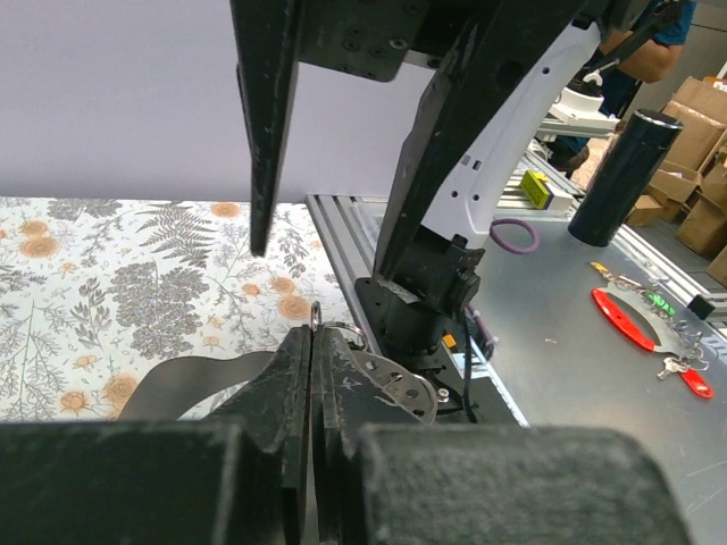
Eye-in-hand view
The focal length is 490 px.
Query: How far does the spot at x=469, y=160 sit from the spot at x=100, y=134, in cm? Just the number.
Result: 48.1
Query: From the viewpoint of this shot, is the spot at x=230, y=299 under 20cm away?
Result: No.
Query: What distance separates the spot at x=42, y=164 from the camera, in cm? Just the number.
Result: 60.8
Query: Let me know whether the spot at x=100, y=134 is farther from the camera than 28cm.
Result: Yes.
Query: Need the farther of the spot at x=368, y=244 and the spot at x=469, y=160 from the camera.
Result: spot at x=368, y=244
Query: Compare the depth of the spot at x=685, y=123 and the spot at x=600, y=335; which is closer to the camera?
Result: spot at x=600, y=335
Query: Can you measure the spot at x=685, y=123 to the spot at x=600, y=335, in cm? Just the number.
Result: 336.5
